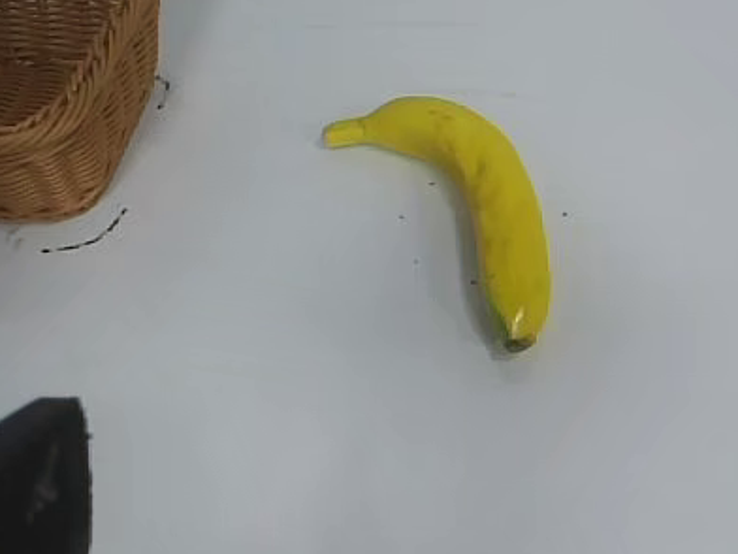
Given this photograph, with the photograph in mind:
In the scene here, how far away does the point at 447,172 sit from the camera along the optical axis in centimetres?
52.1

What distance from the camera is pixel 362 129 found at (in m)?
0.531

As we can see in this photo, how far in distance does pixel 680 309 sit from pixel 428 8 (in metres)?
0.296

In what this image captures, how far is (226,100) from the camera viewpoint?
58.4 cm

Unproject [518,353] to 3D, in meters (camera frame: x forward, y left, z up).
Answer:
(0.432, -0.067, -0.034)

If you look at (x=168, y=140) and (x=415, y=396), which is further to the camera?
(x=168, y=140)

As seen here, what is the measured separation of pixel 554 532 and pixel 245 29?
0.402 meters

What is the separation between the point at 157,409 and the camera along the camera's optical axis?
1.412 feet

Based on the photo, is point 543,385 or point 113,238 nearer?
point 543,385

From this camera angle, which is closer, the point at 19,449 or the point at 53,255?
the point at 19,449

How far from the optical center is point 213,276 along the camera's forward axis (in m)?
0.484

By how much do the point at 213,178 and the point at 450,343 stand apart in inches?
6.94

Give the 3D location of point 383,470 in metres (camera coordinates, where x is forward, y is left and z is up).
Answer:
(0.398, -0.006, -0.078)

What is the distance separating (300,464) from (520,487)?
0.090 meters

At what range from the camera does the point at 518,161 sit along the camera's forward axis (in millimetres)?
477

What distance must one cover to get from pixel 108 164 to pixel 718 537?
35.0 cm

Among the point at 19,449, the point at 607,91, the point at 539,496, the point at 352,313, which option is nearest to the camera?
the point at 19,449

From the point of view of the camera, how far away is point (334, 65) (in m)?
0.602

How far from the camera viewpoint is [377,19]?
0.634m

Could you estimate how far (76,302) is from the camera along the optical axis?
1.570 feet

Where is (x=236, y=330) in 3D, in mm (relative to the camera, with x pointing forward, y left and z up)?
(458, 62, -25)

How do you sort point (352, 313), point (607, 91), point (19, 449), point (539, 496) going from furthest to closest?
point (607, 91) > point (352, 313) > point (539, 496) > point (19, 449)
